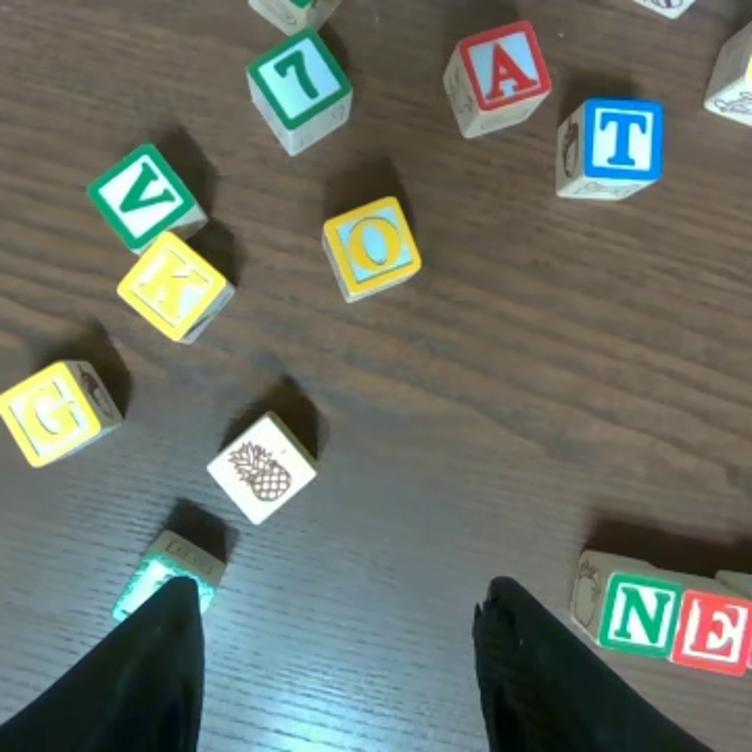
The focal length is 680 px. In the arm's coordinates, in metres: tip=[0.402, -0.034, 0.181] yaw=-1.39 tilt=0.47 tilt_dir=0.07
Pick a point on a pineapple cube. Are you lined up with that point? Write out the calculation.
Pineapple cube: at (264, 464)
Spot straight below the gripper: (308, 473)
Offset right in the picture ≈ -0.016 m
Offset up in the picture ≈ 0.004 m
Picture right, in the arm's axes = (cos(yaw), sin(yaw)) = (cos(-1.39), sin(-1.39)) = (0.180, -0.984)
Picture up, in the arm's axes = (-sin(yaw), cos(yaw)) = (0.984, 0.180)
Move = offset right × picture right + offset up × picture up = -0.016 × (0.180, -0.984) + 0.004 × (0.984, 0.180) = (0.001, 0.016) m
New position = tip + move = (0.402, -0.034) + (0.001, 0.016) = (0.403, -0.018) m
Length of the move = √(0.001² + 0.016²) = 0.016 m
Lined up (within 0.02 m)? 0.016 < 0.02, so yes
